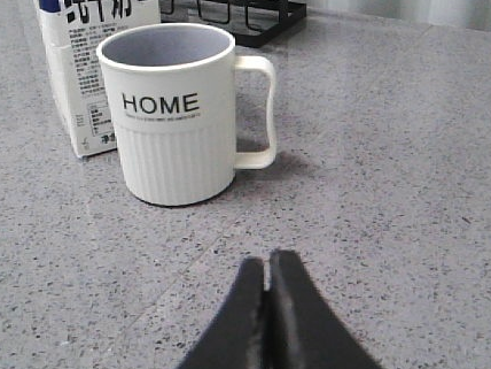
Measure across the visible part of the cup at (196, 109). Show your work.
Physical span ≈ 11.3 cm
Edge pixels: (178, 23), (214, 196)
Apparent span = sqrt((214 - 178)^2 + (196 - 23)^2) = 177 px
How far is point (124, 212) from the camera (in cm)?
35.9
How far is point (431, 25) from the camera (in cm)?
66.0
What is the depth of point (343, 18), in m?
0.688
